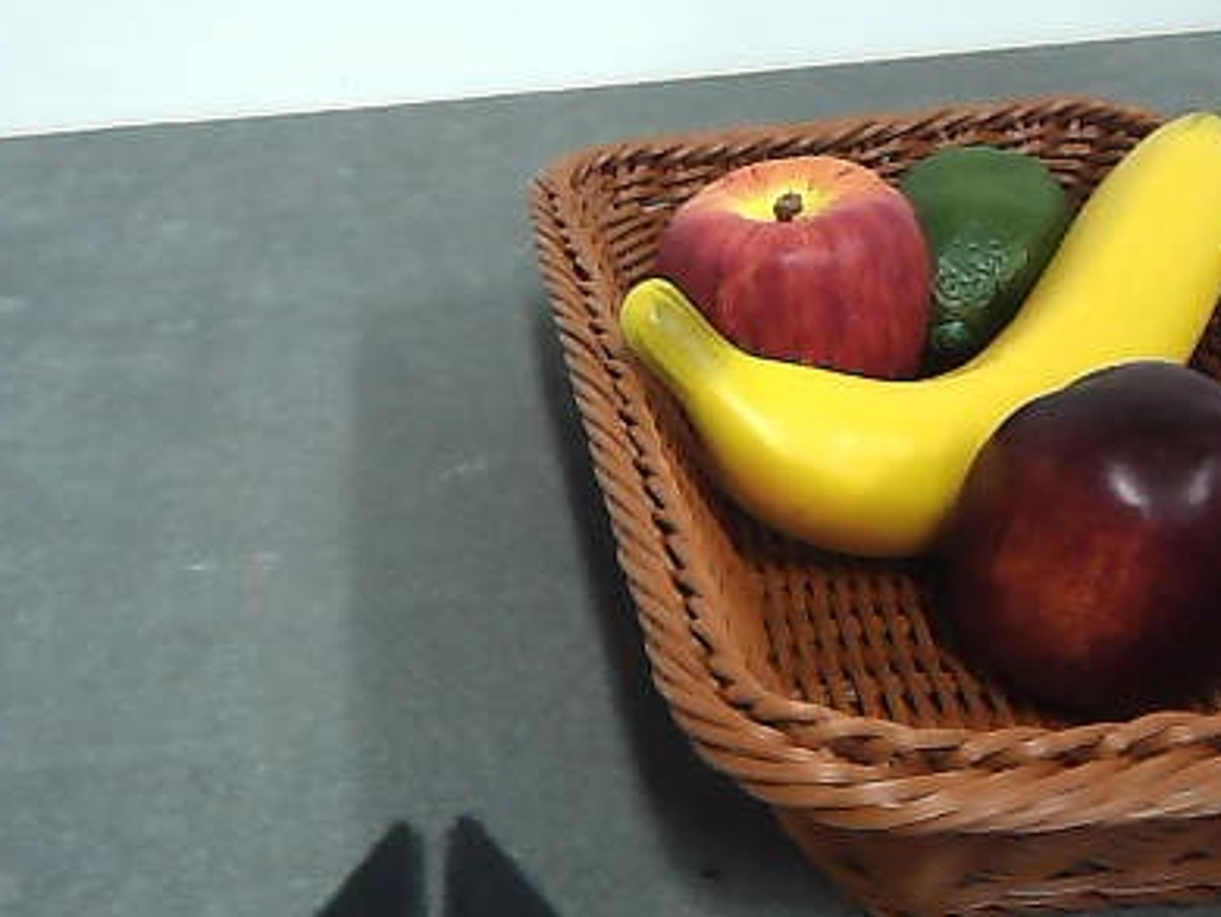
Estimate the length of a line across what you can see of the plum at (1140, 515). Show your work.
True size ≈ 7.0 cm
Opposite edges: (1037, 702), (1215, 382)
Size in pixels = √((1215 − 1037)² + (702 − 382)²) = 366 px
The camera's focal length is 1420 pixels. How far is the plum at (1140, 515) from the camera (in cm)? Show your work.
Depth = focal length × true size ÷ size in pixels = 1420 × 7.0 ÷ 366 = 27.2 cm
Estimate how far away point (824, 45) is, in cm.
71.2
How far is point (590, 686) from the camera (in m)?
0.32
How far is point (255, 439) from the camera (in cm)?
43.4
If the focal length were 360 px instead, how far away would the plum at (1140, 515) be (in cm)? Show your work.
Depth = focal length × true size ÷ size in pixels = 360 × 7.0 ÷ 366 = 6.9 cm
